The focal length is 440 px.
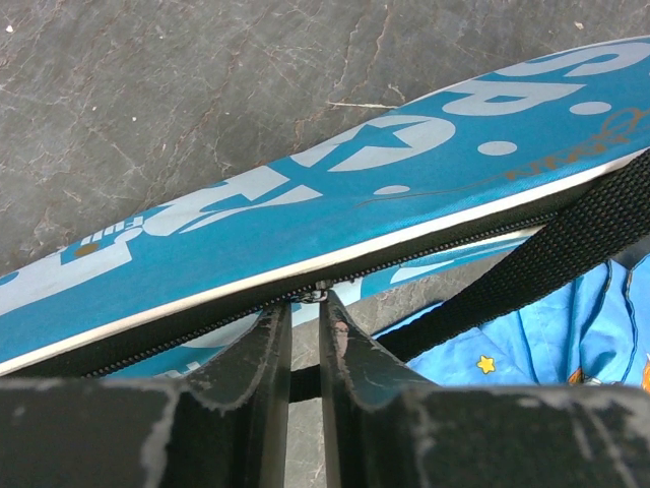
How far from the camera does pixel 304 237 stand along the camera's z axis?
15.1cm

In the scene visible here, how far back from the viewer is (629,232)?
0.125 m

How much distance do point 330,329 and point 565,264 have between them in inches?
2.92

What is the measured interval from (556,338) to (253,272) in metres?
0.291

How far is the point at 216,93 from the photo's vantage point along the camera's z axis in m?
0.311

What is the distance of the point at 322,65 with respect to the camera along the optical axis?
336 mm

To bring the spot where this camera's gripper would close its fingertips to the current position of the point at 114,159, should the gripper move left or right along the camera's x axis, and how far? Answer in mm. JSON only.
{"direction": "left", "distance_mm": 133}

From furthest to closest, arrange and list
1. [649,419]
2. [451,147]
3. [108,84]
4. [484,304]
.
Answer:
[108,84] → [451,147] → [484,304] → [649,419]

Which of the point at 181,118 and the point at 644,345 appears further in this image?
the point at 644,345

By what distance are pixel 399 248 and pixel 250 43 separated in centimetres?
25.1

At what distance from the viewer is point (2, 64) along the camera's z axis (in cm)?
27.5

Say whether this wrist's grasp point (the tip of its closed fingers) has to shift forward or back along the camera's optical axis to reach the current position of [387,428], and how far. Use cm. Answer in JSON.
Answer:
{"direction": "back", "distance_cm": 11.3}

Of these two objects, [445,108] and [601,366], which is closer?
[445,108]

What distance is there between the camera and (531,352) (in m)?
0.339

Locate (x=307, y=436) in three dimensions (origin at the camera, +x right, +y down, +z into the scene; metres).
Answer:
(-0.012, 0.130, 0.296)

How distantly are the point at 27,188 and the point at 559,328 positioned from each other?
388mm

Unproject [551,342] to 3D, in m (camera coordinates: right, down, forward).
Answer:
(0.173, 0.075, 0.340)

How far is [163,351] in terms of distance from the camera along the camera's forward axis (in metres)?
0.144

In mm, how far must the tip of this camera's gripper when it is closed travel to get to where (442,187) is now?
70

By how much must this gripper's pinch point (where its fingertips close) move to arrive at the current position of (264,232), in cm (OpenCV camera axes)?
(-1.6, -2.3, 1.5)

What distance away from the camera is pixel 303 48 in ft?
1.095

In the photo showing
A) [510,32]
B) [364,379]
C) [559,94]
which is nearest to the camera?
[364,379]

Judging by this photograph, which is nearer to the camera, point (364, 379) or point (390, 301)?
point (364, 379)

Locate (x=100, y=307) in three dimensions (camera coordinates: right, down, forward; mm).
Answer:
(-77, 22, 147)

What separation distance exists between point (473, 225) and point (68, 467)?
0.428 feet

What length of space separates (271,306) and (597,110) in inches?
7.97

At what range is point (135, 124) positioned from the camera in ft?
0.961
